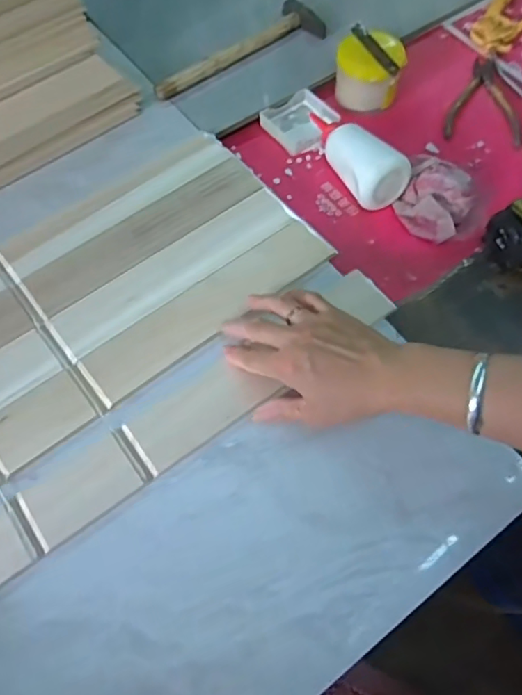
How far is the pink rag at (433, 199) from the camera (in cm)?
58.7
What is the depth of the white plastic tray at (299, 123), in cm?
66.8
